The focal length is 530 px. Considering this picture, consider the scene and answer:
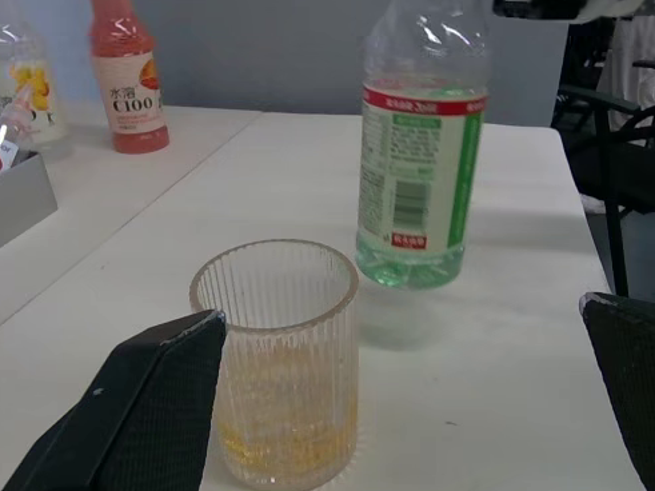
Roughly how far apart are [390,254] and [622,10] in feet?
0.591

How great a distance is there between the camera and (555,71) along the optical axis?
0.687m

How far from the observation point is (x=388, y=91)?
0.811 feet

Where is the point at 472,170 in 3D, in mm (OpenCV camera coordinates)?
(73, -38, 263)

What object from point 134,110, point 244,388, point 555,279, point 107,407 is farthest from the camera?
point 134,110

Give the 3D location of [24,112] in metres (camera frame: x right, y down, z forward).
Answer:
(-0.260, -0.114, 0.467)

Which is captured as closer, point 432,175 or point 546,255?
point 432,175

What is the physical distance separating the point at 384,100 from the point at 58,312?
10.26 inches

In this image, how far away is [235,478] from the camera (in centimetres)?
24.2

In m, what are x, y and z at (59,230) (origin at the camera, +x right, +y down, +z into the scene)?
(-0.229, -0.013, 0.461)

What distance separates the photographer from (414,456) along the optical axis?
24.7cm

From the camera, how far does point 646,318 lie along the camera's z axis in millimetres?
77

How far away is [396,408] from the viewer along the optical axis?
0.896 feet

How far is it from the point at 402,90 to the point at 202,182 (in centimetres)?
33.4

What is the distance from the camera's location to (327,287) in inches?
9.31

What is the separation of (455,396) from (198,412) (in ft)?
0.723

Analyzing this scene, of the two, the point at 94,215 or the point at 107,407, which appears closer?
the point at 107,407

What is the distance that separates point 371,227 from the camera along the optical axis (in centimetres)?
28.6

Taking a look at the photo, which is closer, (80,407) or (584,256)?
(80,407)

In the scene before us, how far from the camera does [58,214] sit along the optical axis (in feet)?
1.592

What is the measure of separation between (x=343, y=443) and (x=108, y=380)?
0.609ft

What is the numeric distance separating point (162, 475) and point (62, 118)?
609 mm

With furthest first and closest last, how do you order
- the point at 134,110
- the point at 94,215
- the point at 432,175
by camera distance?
the point at 134,110
the point at 94,215
the point at 432,175
